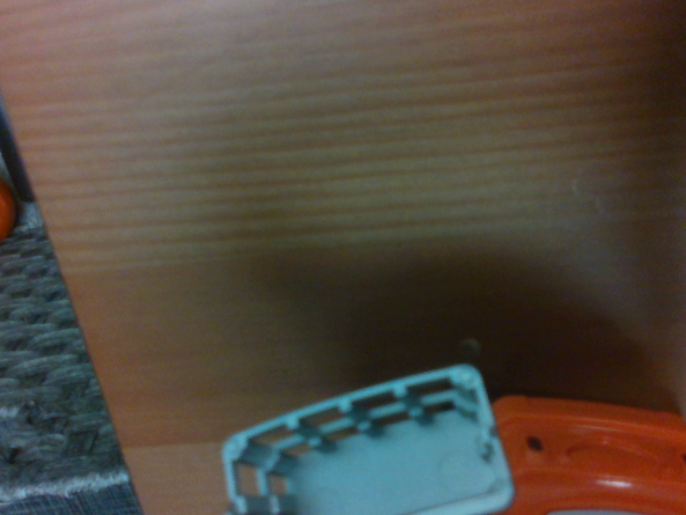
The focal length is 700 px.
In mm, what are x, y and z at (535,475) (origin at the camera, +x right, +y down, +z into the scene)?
(27, 30, 99)

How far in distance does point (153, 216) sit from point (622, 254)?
0.070m

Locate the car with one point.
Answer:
(573,458)

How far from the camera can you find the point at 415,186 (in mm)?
101

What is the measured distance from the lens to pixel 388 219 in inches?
4.08

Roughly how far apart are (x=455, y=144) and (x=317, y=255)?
0.026 m

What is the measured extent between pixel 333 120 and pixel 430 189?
1.7cm

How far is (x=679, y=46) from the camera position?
0.300 ft

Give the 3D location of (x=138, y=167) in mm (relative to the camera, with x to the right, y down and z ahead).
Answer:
(-30, -13, 103)

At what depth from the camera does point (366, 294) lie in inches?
4.29

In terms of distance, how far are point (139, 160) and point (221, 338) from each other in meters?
0.031

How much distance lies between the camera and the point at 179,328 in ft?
0.374

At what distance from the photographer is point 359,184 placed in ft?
0.334

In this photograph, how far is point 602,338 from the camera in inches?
4.31

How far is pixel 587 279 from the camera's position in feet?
0.346
